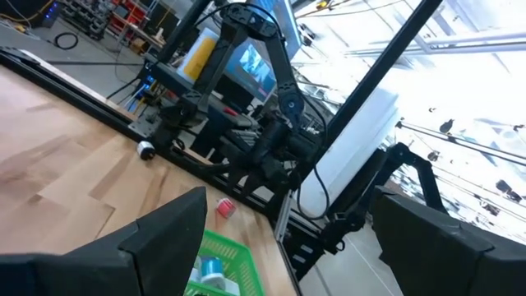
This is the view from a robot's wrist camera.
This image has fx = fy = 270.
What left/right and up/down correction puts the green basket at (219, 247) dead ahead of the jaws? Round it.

left by 3 in, then down by 9 in

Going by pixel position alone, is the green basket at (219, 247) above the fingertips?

no

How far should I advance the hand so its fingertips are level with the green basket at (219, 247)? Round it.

about 9 in

